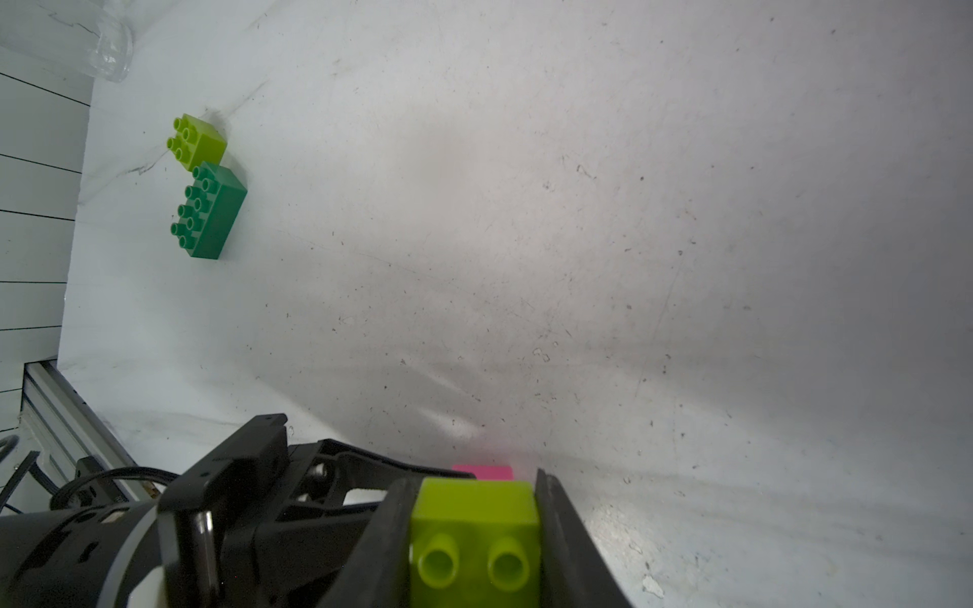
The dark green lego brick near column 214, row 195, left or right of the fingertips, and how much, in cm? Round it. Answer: 20 centimeters to the left
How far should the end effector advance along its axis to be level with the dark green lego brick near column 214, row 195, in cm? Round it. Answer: 20 centimeters
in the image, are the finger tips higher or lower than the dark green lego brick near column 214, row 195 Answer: lower
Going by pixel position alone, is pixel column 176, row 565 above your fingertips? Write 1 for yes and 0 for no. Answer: 0
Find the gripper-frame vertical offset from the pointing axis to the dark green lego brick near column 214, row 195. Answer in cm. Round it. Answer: 4 centimeters up
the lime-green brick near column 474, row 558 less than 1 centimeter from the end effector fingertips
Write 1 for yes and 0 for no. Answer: 0
